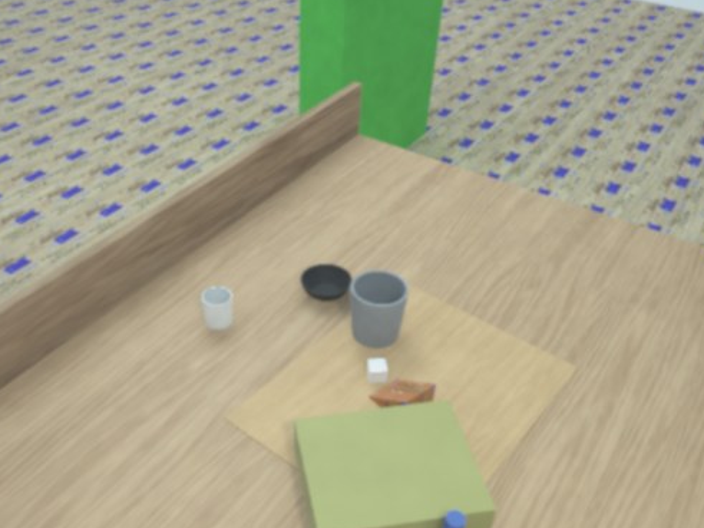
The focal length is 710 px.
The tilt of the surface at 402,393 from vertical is 55 deg.
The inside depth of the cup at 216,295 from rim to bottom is 4.8cm.
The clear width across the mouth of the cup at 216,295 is 4.5cm.
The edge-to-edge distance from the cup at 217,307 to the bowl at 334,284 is 12.7cm.
